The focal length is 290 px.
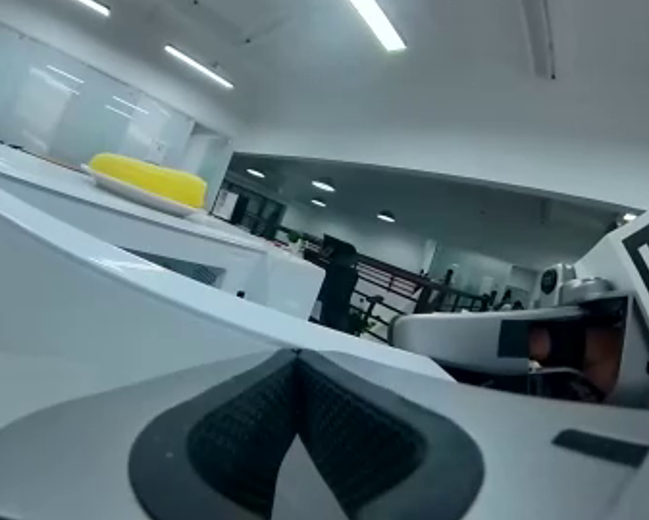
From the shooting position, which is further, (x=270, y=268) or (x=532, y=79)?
(x=532, y=79)

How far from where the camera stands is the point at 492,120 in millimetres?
2752

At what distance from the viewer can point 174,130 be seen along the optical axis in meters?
4.442

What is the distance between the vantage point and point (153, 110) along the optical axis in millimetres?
4091

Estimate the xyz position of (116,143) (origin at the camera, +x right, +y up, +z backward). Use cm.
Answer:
(-345.7, 185.3, -385.0)

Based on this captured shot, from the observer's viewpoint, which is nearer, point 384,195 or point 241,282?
point 241,282

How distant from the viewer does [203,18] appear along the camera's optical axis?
335.6 centimetres

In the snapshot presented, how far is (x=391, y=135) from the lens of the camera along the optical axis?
11.356 ft

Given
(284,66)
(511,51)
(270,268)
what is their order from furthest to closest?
(284,66)
(511,51)
(270,268)

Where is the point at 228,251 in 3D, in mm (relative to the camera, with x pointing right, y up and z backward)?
(-109, 8, -318)

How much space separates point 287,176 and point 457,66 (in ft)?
11.384

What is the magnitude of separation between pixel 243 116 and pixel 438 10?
391.5 cm

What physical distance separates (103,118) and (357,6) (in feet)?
14.220

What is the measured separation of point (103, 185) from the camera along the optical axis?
11.10 inches

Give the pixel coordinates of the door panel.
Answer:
(27, 299)

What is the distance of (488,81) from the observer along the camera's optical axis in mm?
2731

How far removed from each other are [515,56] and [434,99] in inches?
41.87

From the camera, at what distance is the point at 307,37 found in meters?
3.428
